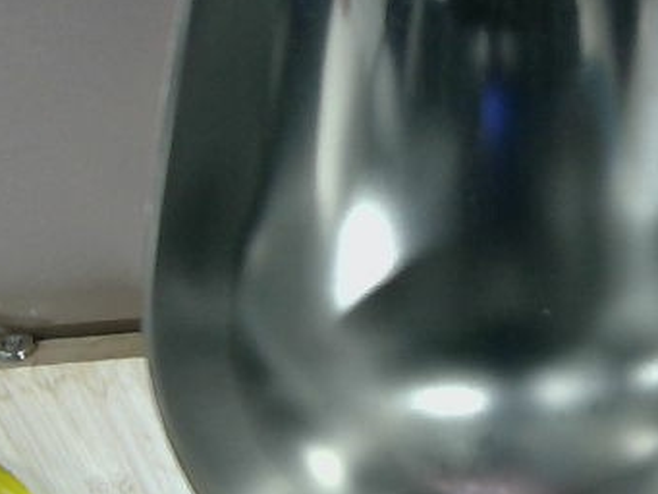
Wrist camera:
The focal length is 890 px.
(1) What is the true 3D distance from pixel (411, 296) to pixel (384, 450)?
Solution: 1.7 cm.
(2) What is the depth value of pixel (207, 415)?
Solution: 10.2 cm.
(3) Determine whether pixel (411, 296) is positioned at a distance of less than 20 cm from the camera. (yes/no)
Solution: Yes.
